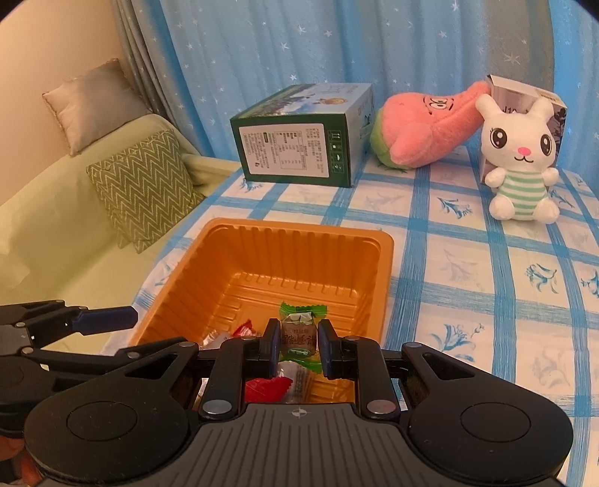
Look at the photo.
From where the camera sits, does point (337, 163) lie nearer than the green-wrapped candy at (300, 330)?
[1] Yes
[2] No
2

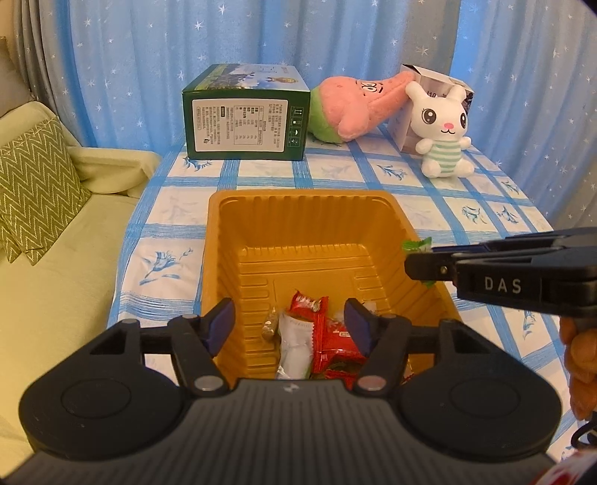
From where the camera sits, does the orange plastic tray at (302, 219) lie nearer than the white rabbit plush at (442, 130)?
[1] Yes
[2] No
1

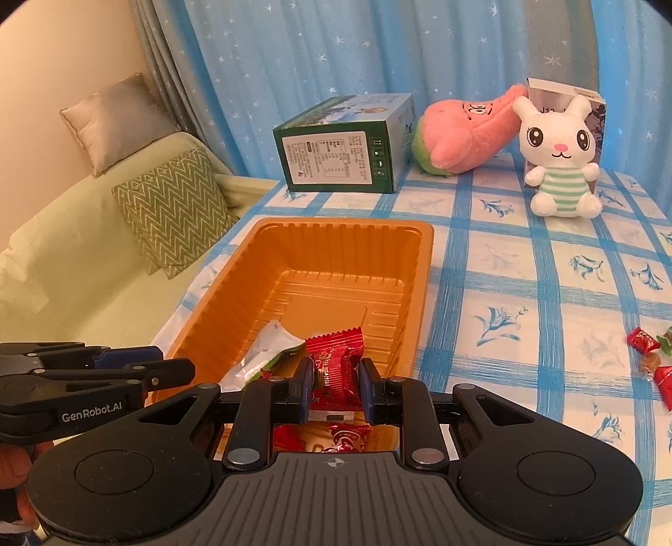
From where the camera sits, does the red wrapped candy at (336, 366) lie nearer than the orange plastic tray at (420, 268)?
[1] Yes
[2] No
1

